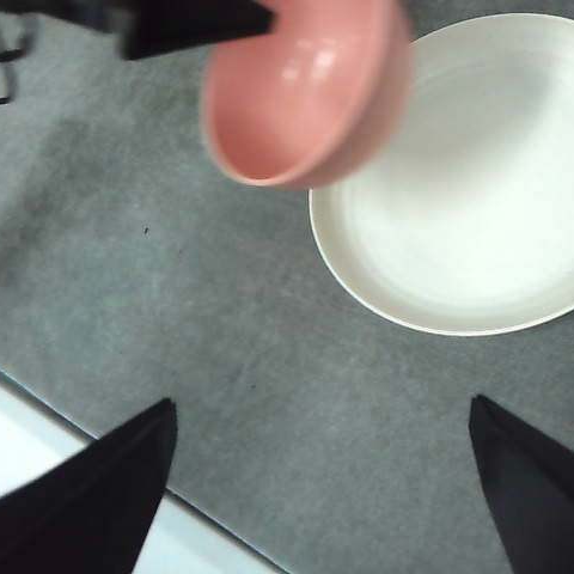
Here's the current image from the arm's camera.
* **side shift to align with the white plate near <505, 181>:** Right by 108 millimeters
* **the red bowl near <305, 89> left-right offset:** Left by 11 millimeters
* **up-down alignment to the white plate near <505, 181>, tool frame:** Up by 14 millimeters
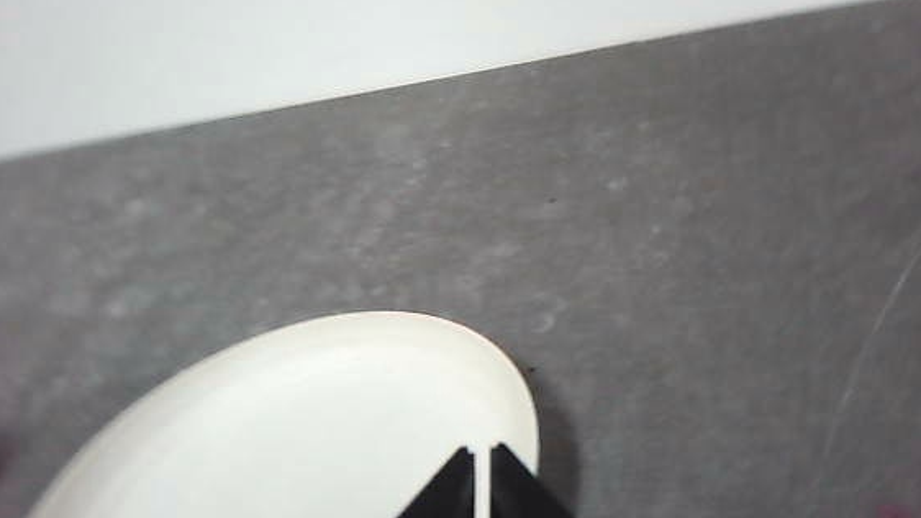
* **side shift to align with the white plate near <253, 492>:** Left by 94 millimeters
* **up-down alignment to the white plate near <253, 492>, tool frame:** Down by 116 millimeters
